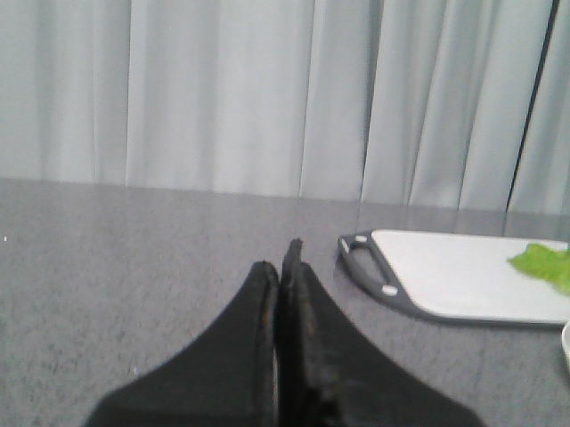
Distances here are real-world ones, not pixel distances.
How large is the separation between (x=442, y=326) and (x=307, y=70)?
19.46 inches

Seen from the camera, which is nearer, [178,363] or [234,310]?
[178,363]

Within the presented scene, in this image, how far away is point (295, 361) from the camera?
3.42 inches

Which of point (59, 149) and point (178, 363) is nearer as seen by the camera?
point (178, 363)

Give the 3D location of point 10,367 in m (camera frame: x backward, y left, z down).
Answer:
(-0.296, 0.186, 0.117)

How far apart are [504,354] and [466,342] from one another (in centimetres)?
2.9

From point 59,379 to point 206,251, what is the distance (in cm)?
24.5

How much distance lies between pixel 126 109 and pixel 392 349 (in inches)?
23.70

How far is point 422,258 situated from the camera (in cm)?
53.7

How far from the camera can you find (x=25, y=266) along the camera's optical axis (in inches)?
17.67

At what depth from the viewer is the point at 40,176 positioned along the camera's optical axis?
781 mm

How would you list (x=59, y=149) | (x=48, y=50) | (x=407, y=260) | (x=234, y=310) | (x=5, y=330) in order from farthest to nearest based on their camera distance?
(x=59, y=149) → (x=48, y=50) → (x=407, y=260) → (x=5, y=330) → (x=234, y=310)

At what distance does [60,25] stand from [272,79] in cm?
35.1

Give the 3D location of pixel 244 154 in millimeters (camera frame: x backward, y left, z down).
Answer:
(-783, 74, -71)

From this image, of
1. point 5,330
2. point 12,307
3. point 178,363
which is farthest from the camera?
point 12,307

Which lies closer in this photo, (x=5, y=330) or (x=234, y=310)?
(x=234, y=310)

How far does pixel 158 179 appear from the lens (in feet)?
2.594

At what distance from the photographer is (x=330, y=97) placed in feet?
2.491

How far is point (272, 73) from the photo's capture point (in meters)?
0.745

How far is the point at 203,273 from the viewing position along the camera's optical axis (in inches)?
18.14

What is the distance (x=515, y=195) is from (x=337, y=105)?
0.378 m

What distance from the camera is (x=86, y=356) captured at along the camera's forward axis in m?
0.315

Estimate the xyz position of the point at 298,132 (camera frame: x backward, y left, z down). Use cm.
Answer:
(-77.4, -2.3, -11.0)
